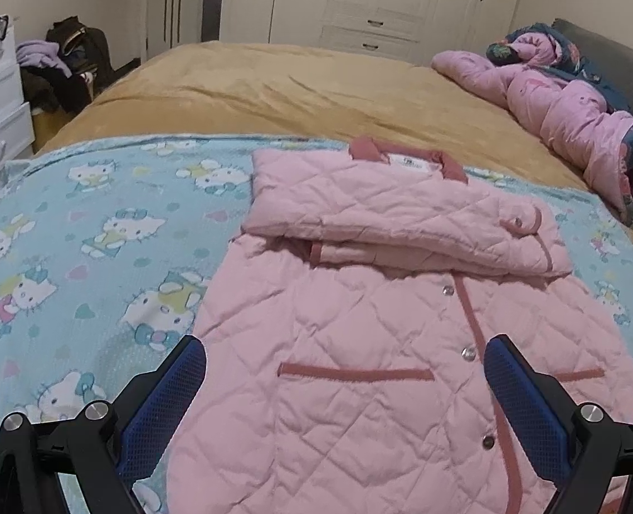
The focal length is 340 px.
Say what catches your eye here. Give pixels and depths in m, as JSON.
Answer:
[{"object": "crumpled pink quilt", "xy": [555, 103], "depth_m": 0.895}, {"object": "pink quilted jacket", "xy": [360, 365], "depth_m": 0.300}, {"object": "light blue cartoon-print blanket", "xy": [65, 254], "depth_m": 0.380}, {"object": "tan bedspread", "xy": [288, 87], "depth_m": 0.967}]

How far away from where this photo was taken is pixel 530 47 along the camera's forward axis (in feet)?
3.862

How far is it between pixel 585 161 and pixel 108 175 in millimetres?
1276

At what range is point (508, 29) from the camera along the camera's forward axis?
84.49 inches

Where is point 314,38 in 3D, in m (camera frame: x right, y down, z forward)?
(-0.044, -1.683, 2.271)

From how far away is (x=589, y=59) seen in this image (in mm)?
1127

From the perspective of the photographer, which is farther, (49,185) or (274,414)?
(49,185)

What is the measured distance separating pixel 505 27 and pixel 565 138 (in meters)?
2.178

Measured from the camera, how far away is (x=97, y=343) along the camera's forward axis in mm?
301

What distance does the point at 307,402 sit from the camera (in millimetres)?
267

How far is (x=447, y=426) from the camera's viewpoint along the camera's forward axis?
261 mm

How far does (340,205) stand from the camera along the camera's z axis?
43.3cm

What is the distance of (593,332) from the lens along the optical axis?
34.6 centimetres

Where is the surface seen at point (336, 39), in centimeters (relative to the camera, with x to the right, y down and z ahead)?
(13.0, -168.5, 228.3)

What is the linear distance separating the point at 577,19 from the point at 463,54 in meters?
1.195

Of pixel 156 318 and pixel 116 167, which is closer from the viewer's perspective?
pixel 156 318

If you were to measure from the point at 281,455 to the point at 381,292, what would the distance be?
214 mm

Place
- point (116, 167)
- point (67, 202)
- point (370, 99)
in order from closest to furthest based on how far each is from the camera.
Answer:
point (67, 202) → point (116, 167) → point (370, 99)
